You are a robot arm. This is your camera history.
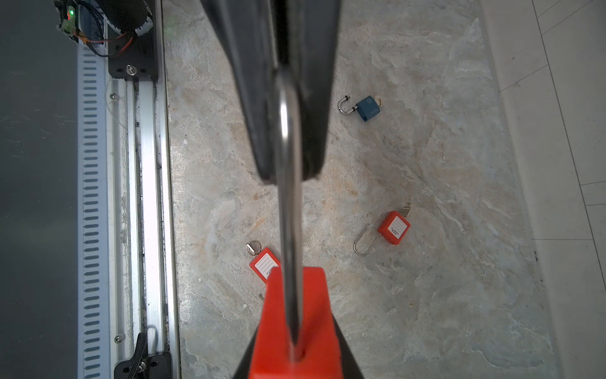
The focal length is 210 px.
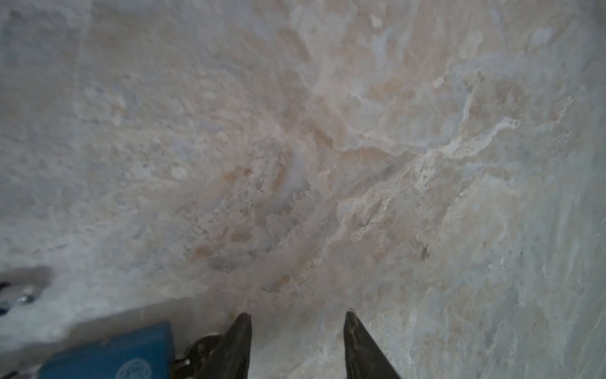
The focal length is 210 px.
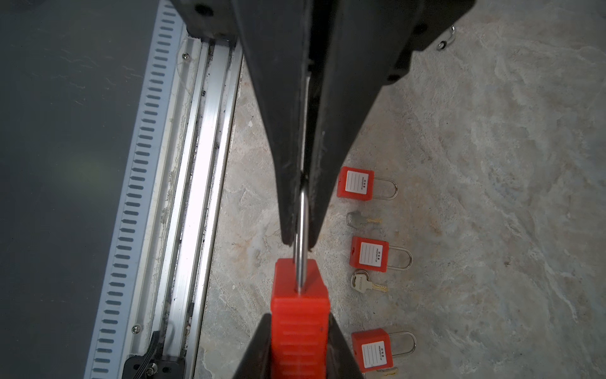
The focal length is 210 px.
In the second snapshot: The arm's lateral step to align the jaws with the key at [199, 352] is 3.7 cm left.
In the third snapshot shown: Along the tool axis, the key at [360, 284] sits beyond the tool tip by 15.7 cm.
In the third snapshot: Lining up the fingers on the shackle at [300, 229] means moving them 0.4 cm right and 4.5 cm up.
